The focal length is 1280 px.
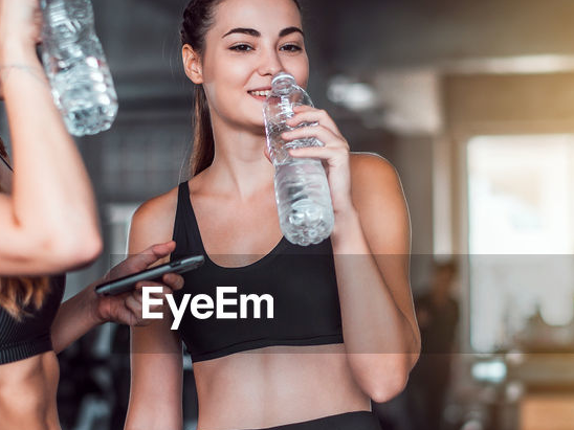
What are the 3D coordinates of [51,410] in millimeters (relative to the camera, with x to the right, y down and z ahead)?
(-255, 212, 1379)

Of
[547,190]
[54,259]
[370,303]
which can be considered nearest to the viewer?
[54,259]

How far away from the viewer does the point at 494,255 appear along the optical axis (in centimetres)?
1228

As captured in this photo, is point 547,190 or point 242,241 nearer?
point 242,241

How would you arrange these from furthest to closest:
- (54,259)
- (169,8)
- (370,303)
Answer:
(169,8) > (370,303) > (54,259)

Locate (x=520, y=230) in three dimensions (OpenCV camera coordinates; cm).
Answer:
(224, 15, 1225)

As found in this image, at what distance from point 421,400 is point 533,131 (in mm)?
3830

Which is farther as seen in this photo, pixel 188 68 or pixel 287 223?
pixel 188 68

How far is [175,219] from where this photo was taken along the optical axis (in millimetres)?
1643

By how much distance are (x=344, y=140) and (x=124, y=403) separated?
3064 millimetres

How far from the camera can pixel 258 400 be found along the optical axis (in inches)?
59.7

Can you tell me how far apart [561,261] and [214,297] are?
10.9m

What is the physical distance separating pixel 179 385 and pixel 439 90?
9.24m

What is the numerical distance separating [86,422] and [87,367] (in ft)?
0.79

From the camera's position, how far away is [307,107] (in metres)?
1.38

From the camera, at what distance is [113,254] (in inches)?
391

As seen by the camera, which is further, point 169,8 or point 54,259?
point 169,8

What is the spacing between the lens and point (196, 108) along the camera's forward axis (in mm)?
1776

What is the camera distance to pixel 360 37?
9416 mm

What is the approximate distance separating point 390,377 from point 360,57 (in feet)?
26.4

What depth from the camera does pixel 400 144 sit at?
38.7 feet

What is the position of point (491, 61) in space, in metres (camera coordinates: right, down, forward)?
(1.46, -1.09, 9.19)

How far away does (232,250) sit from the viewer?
158cm
